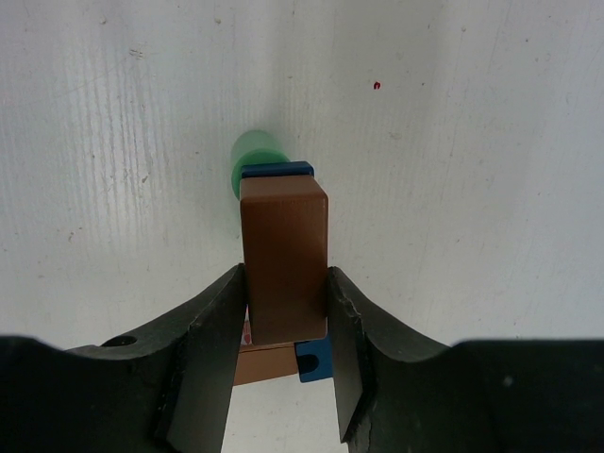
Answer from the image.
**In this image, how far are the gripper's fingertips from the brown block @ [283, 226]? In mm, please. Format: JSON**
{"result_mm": 33}

